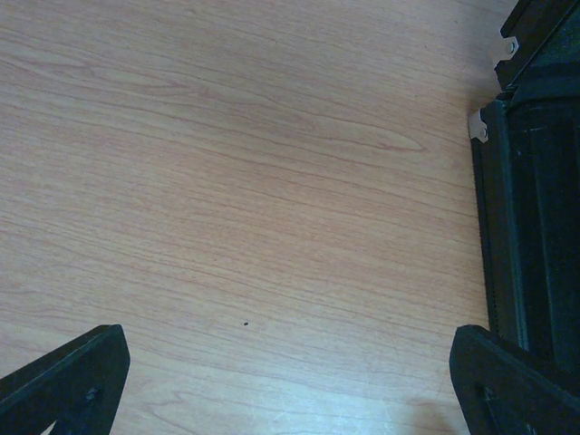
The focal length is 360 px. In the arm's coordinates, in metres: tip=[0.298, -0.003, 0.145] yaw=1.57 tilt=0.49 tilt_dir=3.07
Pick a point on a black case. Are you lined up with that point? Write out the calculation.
Black case: at (524, 135)
Spot straight below the gripper: (281, 284)
Error right in the image: about 0.151 m
Error up in the image: about 0.094 m
Image right, in the arm's axes = (cos(yaw), sin(yaw)) = (cos(1.57), sin(1.57)) = (0.001, 1.000)
Image up, in the arm's axes = (-sin(yaw), cos(yaw)) = (-1.000, 0.001)
Move = error right * image right + error up * image up = 0.151 * (0.001, 1.000) + 0.094 * (-1.000, 0.001) = (-0.094, 0.151) m
Goal = tip + move = (0.298, -0.003) + (-0.094, 0.151) = (0.204, 0.148) m
Distance to move = sqrt((-0.094)^2 + 0.151^2) = 0.178 m
Lined up (within 0.02 m)? 0.178 >= 0.02, so no
